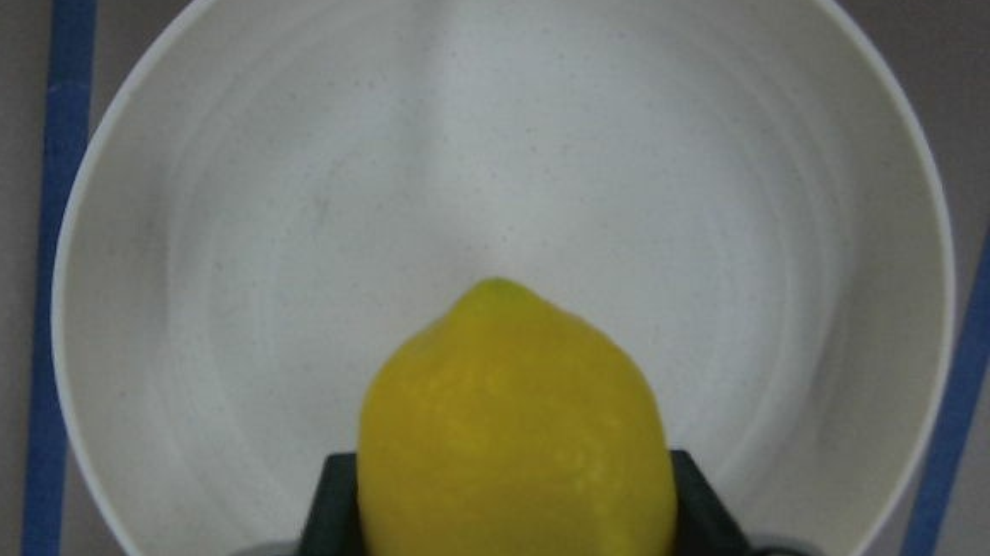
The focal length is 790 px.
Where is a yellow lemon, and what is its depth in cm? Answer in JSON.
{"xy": [518, 493], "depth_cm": 12.4}
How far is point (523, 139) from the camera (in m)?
0.189
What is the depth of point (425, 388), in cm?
13.7
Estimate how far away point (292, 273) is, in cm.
19.3
